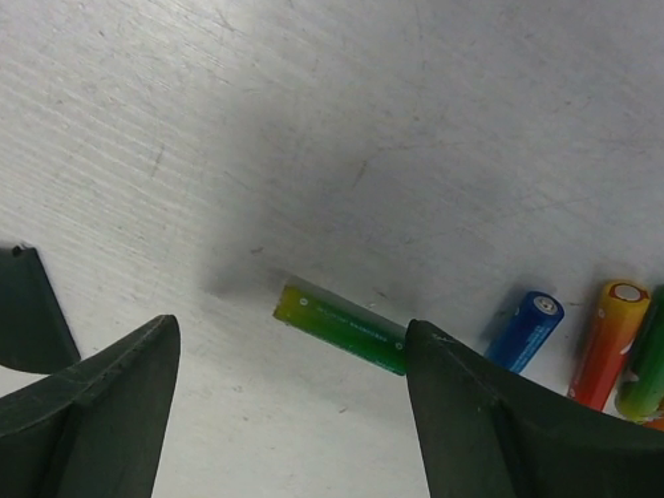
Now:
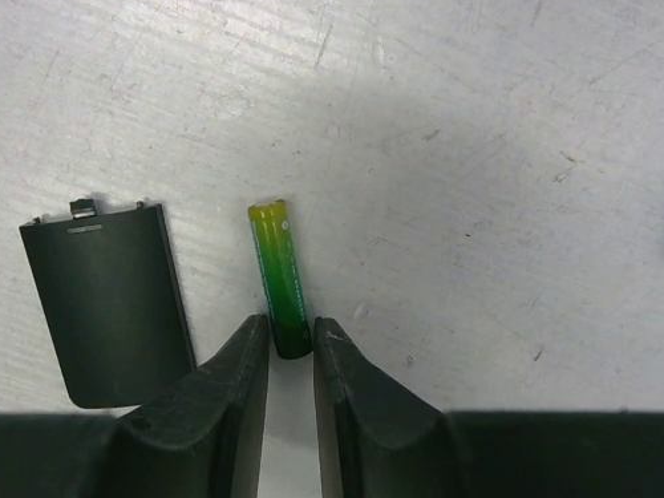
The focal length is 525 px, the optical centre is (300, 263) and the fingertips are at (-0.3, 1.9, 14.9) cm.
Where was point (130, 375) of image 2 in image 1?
[24, 354]
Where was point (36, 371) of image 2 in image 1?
out of view
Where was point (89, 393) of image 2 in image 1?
out of view
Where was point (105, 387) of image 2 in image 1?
[8, 357]
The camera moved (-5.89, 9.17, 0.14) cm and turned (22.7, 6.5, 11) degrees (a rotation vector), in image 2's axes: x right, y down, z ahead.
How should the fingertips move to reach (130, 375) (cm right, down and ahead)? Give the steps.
In image 1: (24, 354)
Lens distortion: small
With the camera's turn undone = (24, 354) rotated by (-22.7, -6.5, -11) degrees = (-72, 694)
Shift in y = 694 - 375 = 319 px
Pixels from centre = 694 - 263 = 431 px
Depth = (focal length * move down - pixels from centre * move ahead) / shift = (525 * 9.17 - 431 * 0.14) / 319 = (4814.25 - 60.34) / 319 = 4753.91 / 319 = 14.9 cm
Right of the camera = (x - centre x) * depth / focal length = (130 - 300) * 14.9 / 525 = -4.8 cm
Down from the camera = (y - centre y) * depth / focal length = (375 - 263) * 14.9 / 525 = 3.2 cm
Offset = (right, down, depth) - fingertips = (-4.8, 3.2, 14.9) - (-0.3, 1.9, 14.9) = (-4.5, 1.3, 0.0) cm
Is that point where the fingertips would close? maybe
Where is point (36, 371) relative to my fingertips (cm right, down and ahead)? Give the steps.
In image 1: out of view, so can't triangulate
Depth by eye: about 15.5 cm
Right of the camera = (x - centre x) * depth / focal length = (36 - 300) * 15.5 / 525 = -7.8 cm
Down from the camera = (y - centre y) * depth / focal length = (371 - 263) * 15.5 / 525 = 3.2 cm
Offset = (right, down, depth) - fingertips = (-7.8, 3.2, 15.5) - (-0.3, 1.9, 14.9) = (-7.5, 1.3, 0.6) cm
Is that point where the fingertips would close? no
